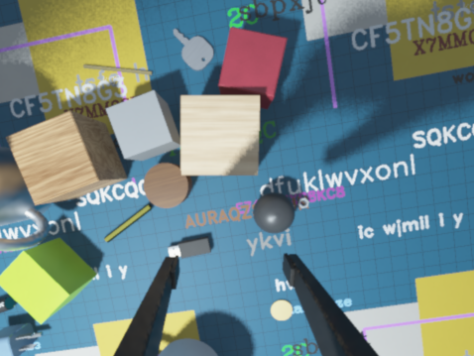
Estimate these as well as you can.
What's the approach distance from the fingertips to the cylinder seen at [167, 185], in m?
0.10m

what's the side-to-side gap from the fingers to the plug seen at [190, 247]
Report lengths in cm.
4cm to the left

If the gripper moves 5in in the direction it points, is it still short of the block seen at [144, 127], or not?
Nope

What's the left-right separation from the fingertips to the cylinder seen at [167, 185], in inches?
2in to the left

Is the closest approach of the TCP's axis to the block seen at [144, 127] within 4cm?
Nope

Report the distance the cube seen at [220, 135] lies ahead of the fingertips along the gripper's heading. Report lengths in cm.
7cm

